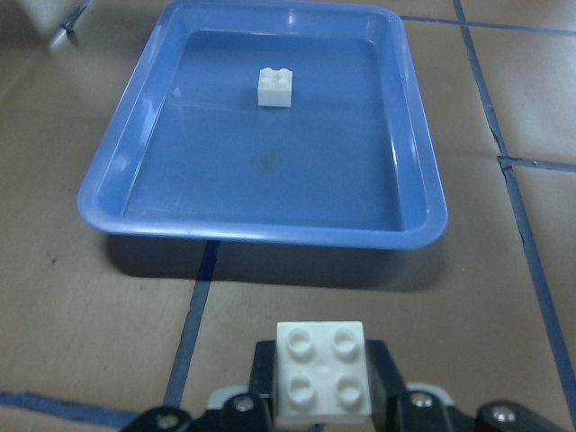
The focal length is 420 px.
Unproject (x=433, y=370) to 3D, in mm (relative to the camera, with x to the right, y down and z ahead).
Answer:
(86, 97, 255)

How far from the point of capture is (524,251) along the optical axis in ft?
1.02

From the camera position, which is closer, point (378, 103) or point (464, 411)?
point (464, 411)

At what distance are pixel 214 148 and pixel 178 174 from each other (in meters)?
0.04

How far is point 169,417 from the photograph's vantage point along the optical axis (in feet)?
0.34

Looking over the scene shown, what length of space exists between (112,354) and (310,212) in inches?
6.65

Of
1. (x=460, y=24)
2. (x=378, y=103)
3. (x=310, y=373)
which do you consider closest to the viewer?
(x=310, y=373)

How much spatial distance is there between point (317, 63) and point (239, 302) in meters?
0.29

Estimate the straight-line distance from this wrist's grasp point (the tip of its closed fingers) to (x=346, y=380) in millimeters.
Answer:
21

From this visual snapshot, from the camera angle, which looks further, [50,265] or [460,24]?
[460,24]

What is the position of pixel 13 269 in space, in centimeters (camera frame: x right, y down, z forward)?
(-19.6, 4.0, 29.1)

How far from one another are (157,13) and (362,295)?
0.44 m

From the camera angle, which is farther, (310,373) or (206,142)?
(206,142)

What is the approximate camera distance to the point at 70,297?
278 millimetres

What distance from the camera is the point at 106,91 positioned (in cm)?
41.8

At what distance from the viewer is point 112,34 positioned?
485 millimetres

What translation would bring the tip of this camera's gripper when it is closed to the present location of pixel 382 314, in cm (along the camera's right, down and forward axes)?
(4.9, 0.7, 11.7)

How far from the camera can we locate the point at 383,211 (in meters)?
0.33

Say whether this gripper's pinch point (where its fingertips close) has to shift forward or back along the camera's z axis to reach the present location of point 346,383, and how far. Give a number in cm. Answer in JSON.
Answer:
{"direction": "back", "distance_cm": 1.9}

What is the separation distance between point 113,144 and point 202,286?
0.14 metres

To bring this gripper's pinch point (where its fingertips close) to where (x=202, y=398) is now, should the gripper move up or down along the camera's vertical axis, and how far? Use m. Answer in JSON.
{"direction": "down", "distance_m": 0.048}

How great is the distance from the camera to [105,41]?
0.47 m

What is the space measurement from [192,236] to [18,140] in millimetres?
220

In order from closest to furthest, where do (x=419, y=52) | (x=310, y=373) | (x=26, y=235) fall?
(x=310, y=373) < (x=26, y=235) < (x=419, y=52)

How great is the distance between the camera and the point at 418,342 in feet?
0.87

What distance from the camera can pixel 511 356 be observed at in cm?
26.1

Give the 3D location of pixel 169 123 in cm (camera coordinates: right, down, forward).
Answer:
(-11.5, -8.3, 38.8)
